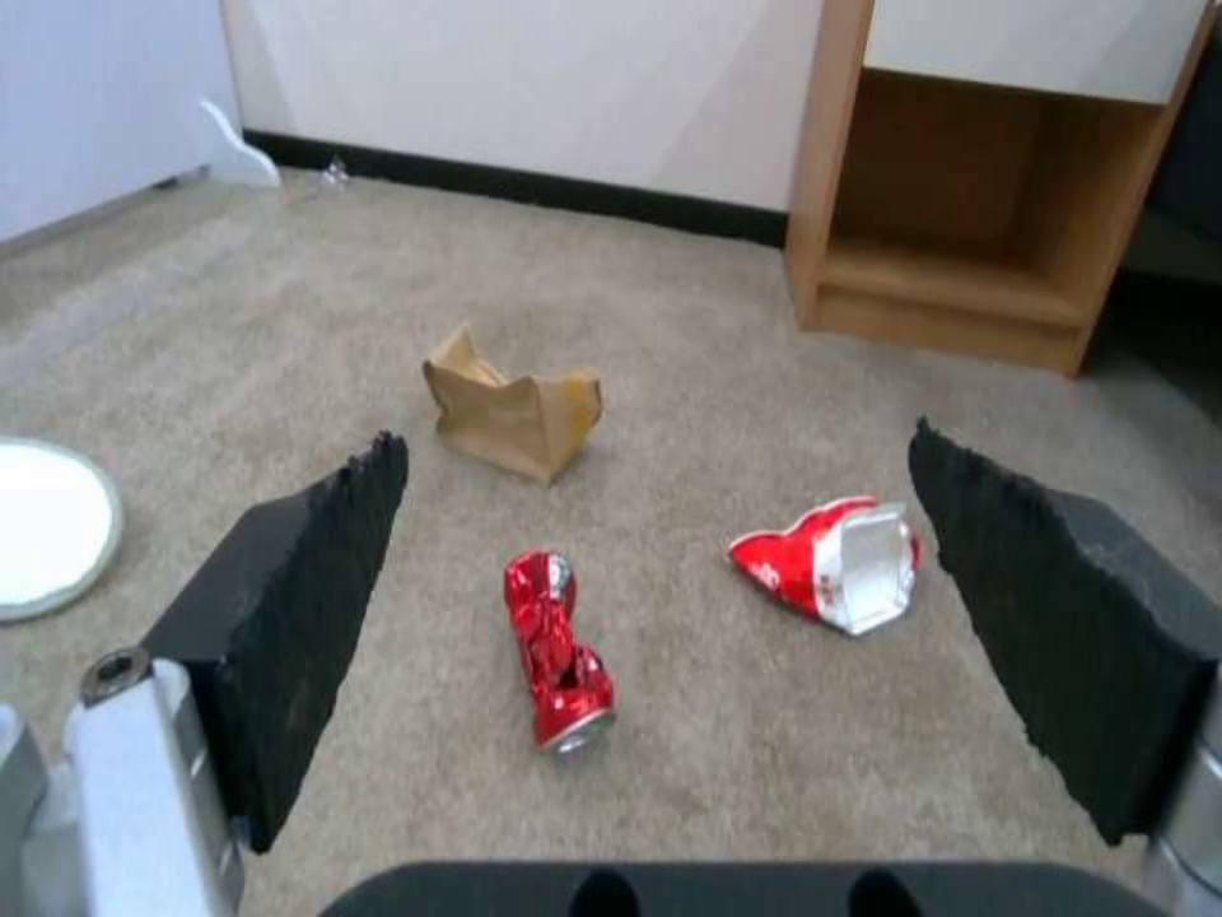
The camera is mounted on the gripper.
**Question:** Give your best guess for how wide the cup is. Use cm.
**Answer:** 12.7

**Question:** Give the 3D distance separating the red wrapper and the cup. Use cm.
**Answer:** 23.5

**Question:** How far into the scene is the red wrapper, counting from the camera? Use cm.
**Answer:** 41.4

